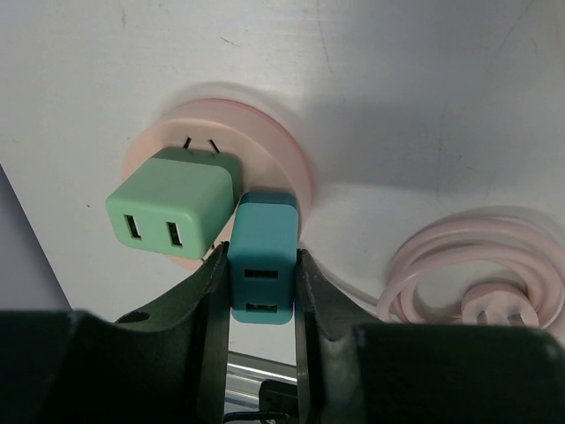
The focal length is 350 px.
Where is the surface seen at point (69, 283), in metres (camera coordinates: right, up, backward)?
(-0.188, -0.062, -0.304)

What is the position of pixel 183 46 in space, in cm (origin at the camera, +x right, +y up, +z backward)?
(-4.7, 8.1, -16.5)

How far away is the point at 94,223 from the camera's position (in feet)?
0.82

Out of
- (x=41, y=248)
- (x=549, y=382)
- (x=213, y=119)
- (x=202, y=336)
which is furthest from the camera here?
(x=41, y=248)

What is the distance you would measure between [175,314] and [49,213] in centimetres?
23.2

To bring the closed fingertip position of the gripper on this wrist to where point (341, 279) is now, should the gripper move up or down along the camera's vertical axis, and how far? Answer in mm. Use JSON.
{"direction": "down", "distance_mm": 25}

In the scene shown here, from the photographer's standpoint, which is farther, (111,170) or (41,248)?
(41,248)

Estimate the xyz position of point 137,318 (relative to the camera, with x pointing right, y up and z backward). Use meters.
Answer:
(-0.032, -0.023, -0.075)

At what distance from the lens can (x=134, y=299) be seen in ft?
0.96

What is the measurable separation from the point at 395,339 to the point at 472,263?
0.624 ft

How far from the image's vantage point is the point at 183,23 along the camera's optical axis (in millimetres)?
159

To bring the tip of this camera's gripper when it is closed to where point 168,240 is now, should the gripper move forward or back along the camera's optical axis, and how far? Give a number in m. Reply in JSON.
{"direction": "back", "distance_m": 0.019}

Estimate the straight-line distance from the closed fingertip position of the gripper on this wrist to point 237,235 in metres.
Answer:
0.03

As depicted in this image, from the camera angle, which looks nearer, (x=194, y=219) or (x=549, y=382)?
(x=549, y=382)

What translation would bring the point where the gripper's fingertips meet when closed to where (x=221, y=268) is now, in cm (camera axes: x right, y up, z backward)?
(-1.4, 0.0, 3.3)

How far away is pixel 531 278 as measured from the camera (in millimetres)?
184

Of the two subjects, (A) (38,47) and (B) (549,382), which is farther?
(A) (38,47)

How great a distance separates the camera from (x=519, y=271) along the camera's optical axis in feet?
0.60

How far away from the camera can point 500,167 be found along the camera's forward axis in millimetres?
162

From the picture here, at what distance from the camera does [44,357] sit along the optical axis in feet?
0.11

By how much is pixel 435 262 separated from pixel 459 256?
1.3 cm

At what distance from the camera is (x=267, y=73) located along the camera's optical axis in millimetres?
163

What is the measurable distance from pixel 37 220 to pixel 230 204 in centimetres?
20.4

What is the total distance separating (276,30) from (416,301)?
0.18 meters

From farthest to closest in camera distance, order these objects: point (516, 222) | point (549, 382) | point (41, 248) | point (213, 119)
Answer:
point (41, 248) → point (516, 222) → point (213, 119) → point (549, 382)

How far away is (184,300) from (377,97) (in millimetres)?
124

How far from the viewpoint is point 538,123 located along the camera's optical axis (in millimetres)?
148
